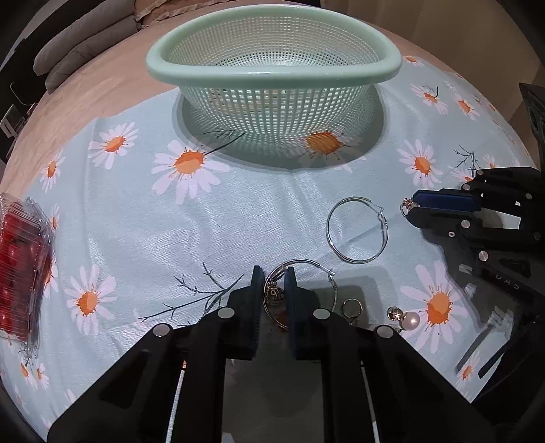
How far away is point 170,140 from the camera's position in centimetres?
15.3

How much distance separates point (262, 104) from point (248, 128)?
0.116 ft

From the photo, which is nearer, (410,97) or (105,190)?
(105,190)

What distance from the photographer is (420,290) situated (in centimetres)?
10.6

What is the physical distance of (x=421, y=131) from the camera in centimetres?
16.5

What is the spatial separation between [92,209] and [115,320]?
9.3cm

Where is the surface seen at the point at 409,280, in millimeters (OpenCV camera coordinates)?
(88, 37, 110)

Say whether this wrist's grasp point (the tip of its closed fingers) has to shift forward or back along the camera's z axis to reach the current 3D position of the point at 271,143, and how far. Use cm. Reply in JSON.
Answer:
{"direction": "forward", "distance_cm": 2.1}

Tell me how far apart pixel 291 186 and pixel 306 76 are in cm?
7.3

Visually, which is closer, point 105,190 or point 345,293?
point 345,293

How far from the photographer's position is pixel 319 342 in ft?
0.22

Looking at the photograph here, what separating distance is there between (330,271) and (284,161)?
8.2 cm

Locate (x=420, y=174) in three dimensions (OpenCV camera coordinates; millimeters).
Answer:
(129, -41, 146)

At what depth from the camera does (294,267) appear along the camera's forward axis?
4.65 inches

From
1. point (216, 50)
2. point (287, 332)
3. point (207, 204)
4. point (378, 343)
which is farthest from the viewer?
point (216, 50)

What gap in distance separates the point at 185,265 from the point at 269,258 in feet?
0.17

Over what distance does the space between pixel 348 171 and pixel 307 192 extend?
0.123 ft

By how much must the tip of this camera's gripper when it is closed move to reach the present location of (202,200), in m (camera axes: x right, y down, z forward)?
(-0.046, -0.049, 0.002)

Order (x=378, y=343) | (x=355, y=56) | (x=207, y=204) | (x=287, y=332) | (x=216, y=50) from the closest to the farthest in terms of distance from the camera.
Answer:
(x=378, y=343), (x=287, y=332), (x=207, y=204), (x=355, y=56), (x=216, y=50)

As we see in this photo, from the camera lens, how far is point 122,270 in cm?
11.0

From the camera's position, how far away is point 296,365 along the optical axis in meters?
0.10

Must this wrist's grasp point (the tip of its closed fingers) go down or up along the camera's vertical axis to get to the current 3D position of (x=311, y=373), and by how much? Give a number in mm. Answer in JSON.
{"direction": "down", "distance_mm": 49}

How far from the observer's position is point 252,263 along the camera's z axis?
0.389ft

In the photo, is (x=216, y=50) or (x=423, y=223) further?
(x=216, y=50)

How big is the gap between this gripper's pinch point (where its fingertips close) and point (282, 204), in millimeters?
46

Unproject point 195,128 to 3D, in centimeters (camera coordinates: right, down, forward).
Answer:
(-6.6, -8.0, 15.8)

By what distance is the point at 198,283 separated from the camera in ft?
0.37
